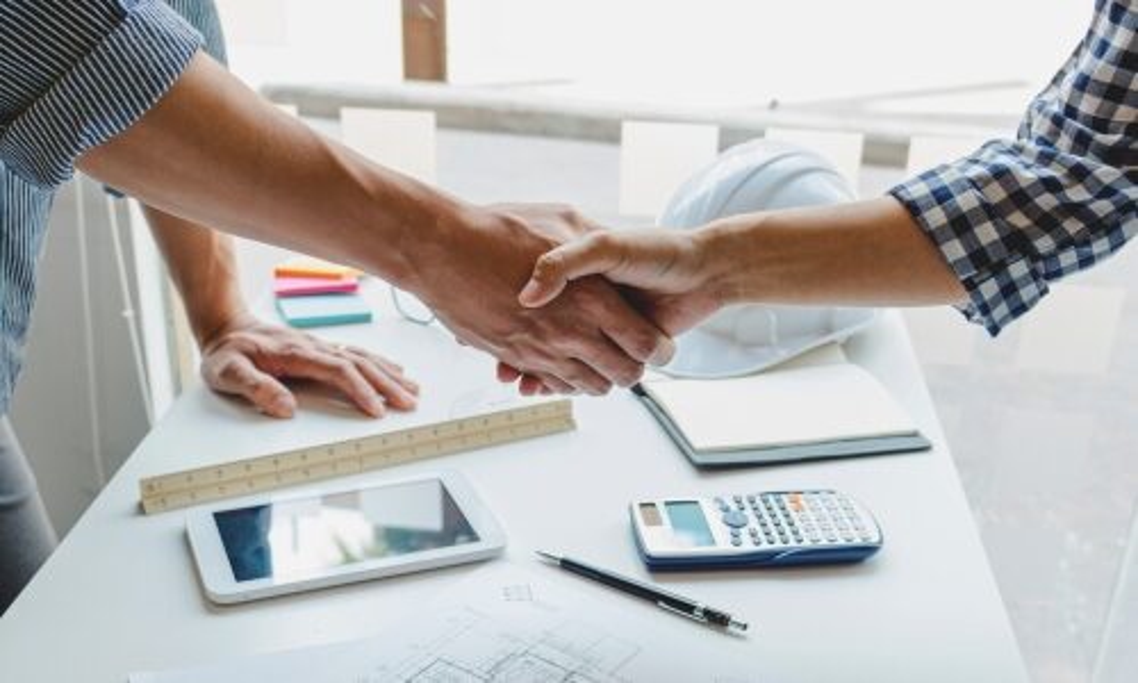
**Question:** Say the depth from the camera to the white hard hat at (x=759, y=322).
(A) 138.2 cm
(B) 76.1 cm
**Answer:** (A)

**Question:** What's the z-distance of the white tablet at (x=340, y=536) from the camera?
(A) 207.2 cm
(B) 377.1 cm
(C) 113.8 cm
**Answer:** (C)

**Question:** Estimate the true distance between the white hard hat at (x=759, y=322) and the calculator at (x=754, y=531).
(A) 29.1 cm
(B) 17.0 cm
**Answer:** (A)

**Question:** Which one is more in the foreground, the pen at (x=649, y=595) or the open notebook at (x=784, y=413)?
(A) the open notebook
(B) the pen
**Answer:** (B)

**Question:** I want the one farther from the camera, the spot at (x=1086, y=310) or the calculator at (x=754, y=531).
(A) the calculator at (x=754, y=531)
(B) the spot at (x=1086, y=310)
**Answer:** (B)

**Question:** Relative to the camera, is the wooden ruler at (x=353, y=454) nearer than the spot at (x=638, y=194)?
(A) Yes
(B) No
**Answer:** (A)

